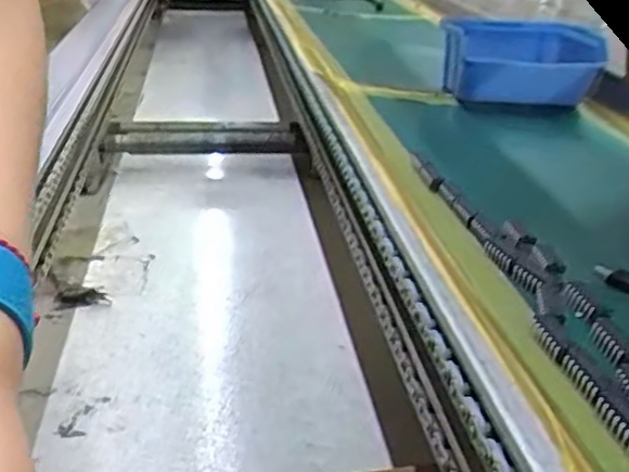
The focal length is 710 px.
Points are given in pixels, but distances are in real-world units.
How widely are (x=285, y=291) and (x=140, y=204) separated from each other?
208mm

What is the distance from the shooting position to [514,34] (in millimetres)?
557

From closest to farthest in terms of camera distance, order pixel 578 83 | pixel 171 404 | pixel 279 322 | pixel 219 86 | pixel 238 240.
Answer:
pixel 171 404
pixel 279 322
pixel 578 83
pixel 238 240
pixel 219 86

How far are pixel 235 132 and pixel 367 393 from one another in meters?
0.377

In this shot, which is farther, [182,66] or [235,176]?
[182,66]

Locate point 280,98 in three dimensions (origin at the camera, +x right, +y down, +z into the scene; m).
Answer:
(-0.052, -0.207, 1.073)

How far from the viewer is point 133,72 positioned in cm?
102.9

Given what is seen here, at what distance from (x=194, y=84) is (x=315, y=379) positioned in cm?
88.9

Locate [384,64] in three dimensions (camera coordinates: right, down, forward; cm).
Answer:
(7.1, -17.3, 72.1)

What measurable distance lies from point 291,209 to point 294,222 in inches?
1.29

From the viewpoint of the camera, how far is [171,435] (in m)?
0.349

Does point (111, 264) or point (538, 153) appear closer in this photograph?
point (538, 153)

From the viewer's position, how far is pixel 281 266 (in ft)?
1.706

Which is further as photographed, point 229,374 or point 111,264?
point 111,264

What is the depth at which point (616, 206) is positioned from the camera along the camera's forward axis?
1.284 feet

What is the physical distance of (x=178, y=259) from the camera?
1.710ft

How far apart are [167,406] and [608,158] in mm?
298

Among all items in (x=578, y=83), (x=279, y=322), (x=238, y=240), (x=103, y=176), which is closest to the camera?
(x=279, y=322)

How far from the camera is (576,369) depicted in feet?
0.674

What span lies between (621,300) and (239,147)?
1.562 feet

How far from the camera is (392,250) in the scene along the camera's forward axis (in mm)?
318

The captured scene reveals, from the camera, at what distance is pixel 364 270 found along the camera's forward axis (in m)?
0.371

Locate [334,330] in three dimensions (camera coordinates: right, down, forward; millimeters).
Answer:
(12, 58, 437)
